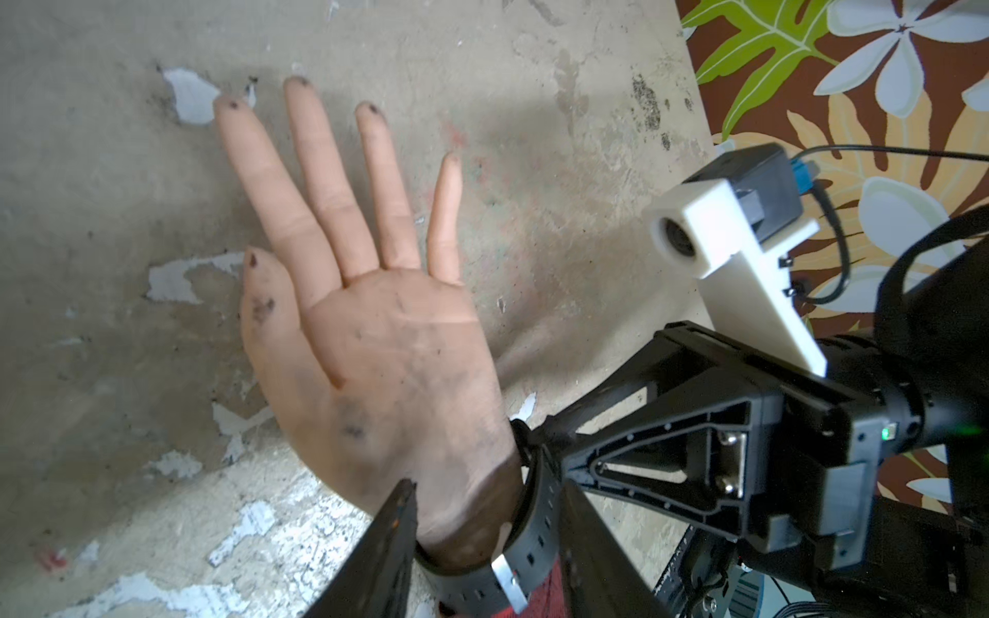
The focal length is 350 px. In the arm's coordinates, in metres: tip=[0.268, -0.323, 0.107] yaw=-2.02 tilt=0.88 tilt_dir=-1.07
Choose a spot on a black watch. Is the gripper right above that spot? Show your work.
Black watch: at (479, 590)
Spot straight below the gripper: (428, 471)
Error right in the picture: about 0.019 m
Error up in the picture: about -0.040 m
Picture right, in the arm's axes = (cos(yaw), sin(yaw)) = (cos(-2.02), sin(-2.02)) = (-0.434, -0.901)
Picture up, in the arm's axes = (-sin(yaw), cos(yaw)) = (0.901, -0.434)
Move = error right * picture right + error up * picture up = 0.019 * (-0.434, -0.901) + (-0.040) * (0.901, -0.434) = (-0.044, 0.000) m
Goal = tip + move = (0.268, -0.323) + (-0.044, 0.000) = (0.224, -0.323) m
Length of the move = sqrt((-0.044)^2 + 0.000^2) = 0.044 m
Lined up (within 0.02 m)? 0.044 >= 0.02, so no
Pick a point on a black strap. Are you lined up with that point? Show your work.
Black strap: at (891, 327)
Spot straight below the gripper: (428, 471)
Error right in the picture: about 0.178 m
Error up in the picture: about 0.052 m
Picture right, in the arm's axes = (cos(yaw), sin(yaw)) = (cos(-2.02), sin(-2.02)) = (-0.434, -0.901)
Picture up, in the arm's axes = (-sin(yaw), cos(yaw)) = (0.901, -0.434)
Move = error right * picture right + error up * picture up = 0.178 * (-0.434, -0.901) + 0.052 * (0.901, -0.434) = (-0.030, -0.183) m
Goal = tip + move = (0.268, -0.323) + (-0.030, -0.183) = (0.238, -0.506) m
Length of the move = sqrt((-0.030)^2 + (-0.183)^2) = 0.185 m
Lined up (within 0.02 m)? 0.185 >= 0.02, so no
